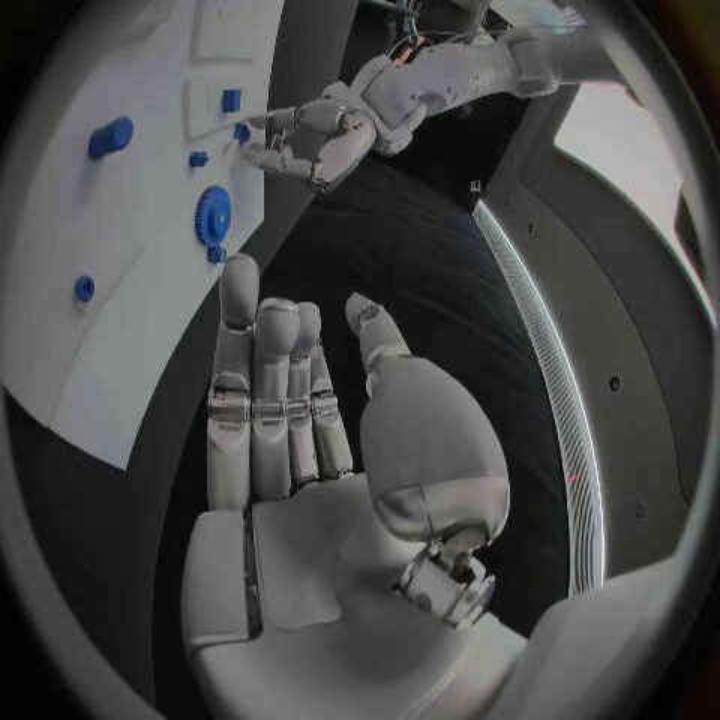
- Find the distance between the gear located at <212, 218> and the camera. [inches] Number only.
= 6.9
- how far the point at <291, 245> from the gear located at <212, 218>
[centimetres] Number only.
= 114.9
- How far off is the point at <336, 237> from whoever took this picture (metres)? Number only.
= 1.339
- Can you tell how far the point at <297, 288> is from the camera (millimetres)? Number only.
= 1027
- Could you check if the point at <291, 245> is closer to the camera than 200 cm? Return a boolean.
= true
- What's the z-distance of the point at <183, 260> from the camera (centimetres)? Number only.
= 16.5
